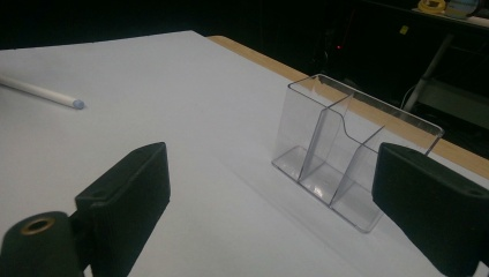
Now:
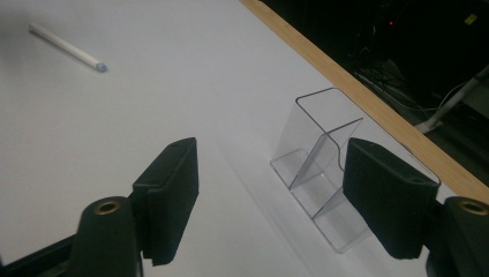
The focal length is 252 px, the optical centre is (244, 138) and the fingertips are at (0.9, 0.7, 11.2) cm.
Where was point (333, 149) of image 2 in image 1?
[337, 119]
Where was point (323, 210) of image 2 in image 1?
[337, 195]
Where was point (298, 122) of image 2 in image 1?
[294, 108]
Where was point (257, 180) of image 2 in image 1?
[264, 181]
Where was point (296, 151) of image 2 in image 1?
[295, 149]
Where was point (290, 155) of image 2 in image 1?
[289, 153]
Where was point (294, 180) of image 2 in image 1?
[300, 174]
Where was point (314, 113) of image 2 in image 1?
[309, 93]
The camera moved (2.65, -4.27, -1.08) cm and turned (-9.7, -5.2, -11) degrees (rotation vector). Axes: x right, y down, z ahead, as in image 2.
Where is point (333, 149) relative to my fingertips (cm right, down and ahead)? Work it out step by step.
In image 1: (337, 119)
Lens distortion: small
With the camera's turn undone = (337, 119) rotated by (9.7, 5.2, 11) degrees = (373, 96)
Disparity in y = 96 - 149 = -53 px
Pixels from centre = 96 - 138 = -42 px
Depth = (focal length · move down - pixels from centre · move ahead) / disparity = (252 · (-4.27) - (-42) · (-1.08)) / (-53) = (-1076.04 - 45.36) / (-53) = -1121.4 / (-53) = 21.2 cm
Right of the camera = (x - centre x) · depth / focal length = (333 - 244) · 21.2 / 252 = 7.5 cm
Down from the camera = (y - centre y) · depth / focal length = (149 - 138) · 21.2 / 252 = 0.9 cm
Offset = (right, down, depth) - fingertips = (7.5, 0.9, 21.2) - (0.9, 0.7, 11.2) = (6.6, 0.2, 10.0) cm
Would the fingertips close on that exact spot? no
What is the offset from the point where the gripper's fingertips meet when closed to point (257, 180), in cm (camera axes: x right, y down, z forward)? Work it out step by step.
In image 1: (264, 181)
Lens distortion: small
With the camera's turn undone = (264, 181) rotated by (9.7, 5.2, 11) degrees = (282, 144)
Disparity in y = 144 - 180 = -36 px
Pixels from centre = 144 - 138 = 6 px
Depth = (focal length · move down - pixels from centre · move ahead) / disparity = (252 · (-4.27) - 6 · (-1.08)) / (-36) = (-1076.04 - (-6.48)) / (-36) = -1069.56 / (-36) = 29.7 cm
Right of the camera = (x - centre x) · depth / focal length = (257 - 244) · 29.7 / 252 = 1.5 cm
Down from the camera = (y - centre y) · depth / focal length = (180 - 138) · 29.7 / 252 = 4.9 cm
Offset = (right, down, depth) - fingertips = (1.5, 4.9, 29.7) - (0.9, 0.7, 11.2) = (0.6, 4.2, 18.5) cm
Would the fingertips close on that exact spot? no
